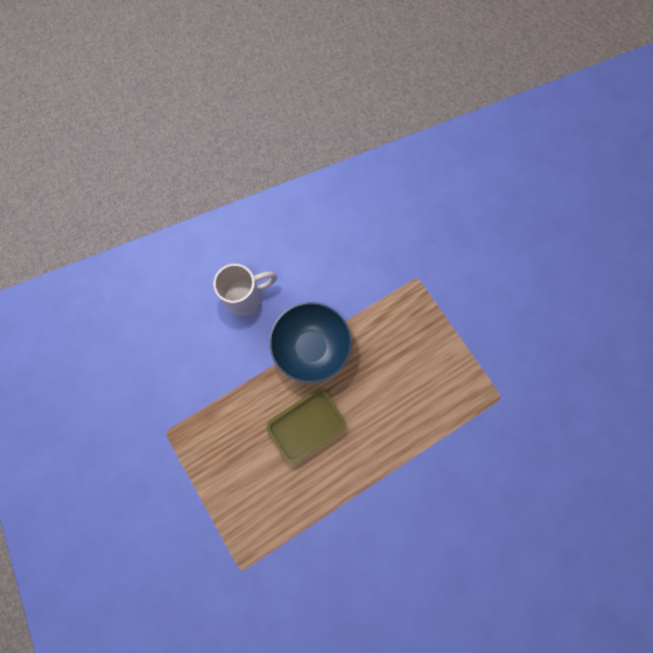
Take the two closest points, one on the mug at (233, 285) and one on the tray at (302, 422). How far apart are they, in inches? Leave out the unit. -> 6.9
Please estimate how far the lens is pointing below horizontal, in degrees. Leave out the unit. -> 77
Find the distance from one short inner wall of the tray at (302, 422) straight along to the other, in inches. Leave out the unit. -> 4.1
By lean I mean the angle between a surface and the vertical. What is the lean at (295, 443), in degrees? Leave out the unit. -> 90
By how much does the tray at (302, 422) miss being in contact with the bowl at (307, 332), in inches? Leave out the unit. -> 0.7
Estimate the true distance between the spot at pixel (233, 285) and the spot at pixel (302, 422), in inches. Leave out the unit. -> 10.6
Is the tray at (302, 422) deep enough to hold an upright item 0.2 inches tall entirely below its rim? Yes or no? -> Yes
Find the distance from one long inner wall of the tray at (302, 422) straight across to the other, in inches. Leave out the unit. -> 2.7
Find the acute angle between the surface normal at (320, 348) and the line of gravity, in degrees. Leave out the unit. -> 0
